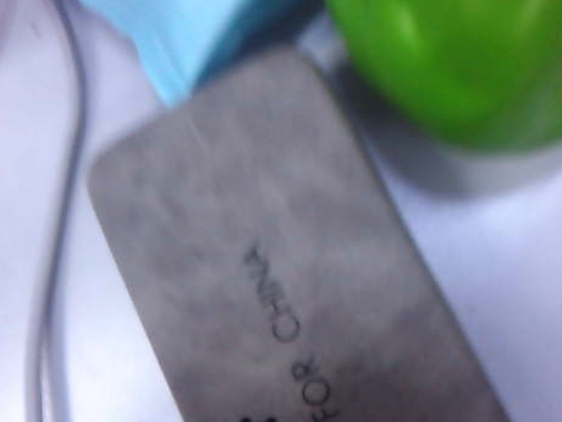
The spot at pixel column 132, row 164 is at a depth of 13.1 cm.
Taking depth into account, the case @ column 279, row 281 and the spot at pixel column 532, row 267 are 6.8 cm apart.
Out of the case @ column 279, row 281 and the spot at pixel column 48, row 336, closest to the camera is the case @ column 279, row 281.
In camera coordinates, the spot at pixel column 552, row 417 has a depth of 13.8 cm.
From the lens, the spot at pixel column 532, row 267 is about 14.1 cm away.
